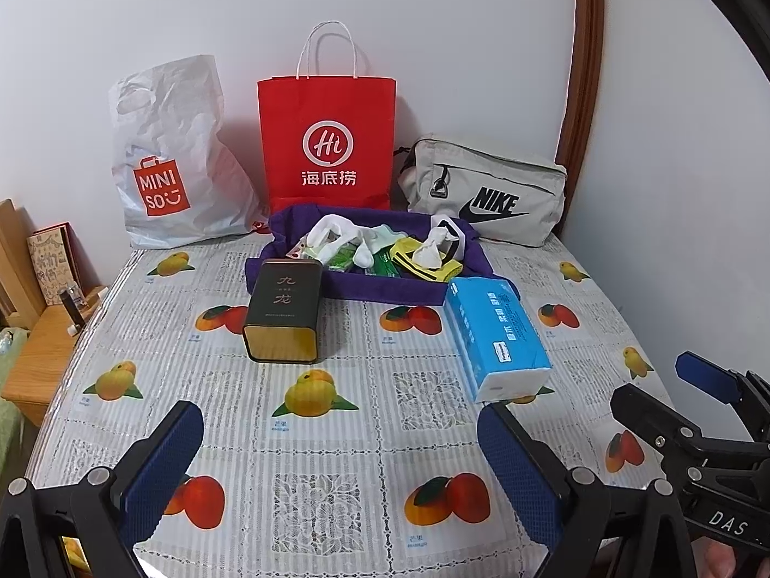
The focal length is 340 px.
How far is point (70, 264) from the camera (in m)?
0.66
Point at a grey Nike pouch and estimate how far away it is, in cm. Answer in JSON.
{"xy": [488, 193], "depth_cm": 55.6}
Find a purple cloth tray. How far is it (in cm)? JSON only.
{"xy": [401, 288], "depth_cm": 44.7}
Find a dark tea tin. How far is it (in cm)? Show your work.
Pixel: (286, 313)
Opposite edges: (248, 308), (319, 312)
Size in pixels = √((319 - 248)² + (312 - 308)²) = 71 px
True size ≈ 7.8 cm
Depth = focal length × true size / size in pixels = 340 × 7.8 / 71 = 37.4 cm
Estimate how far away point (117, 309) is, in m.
0.43
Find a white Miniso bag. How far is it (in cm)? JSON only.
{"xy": [172, 160], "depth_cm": 42.3}
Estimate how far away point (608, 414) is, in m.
0.31
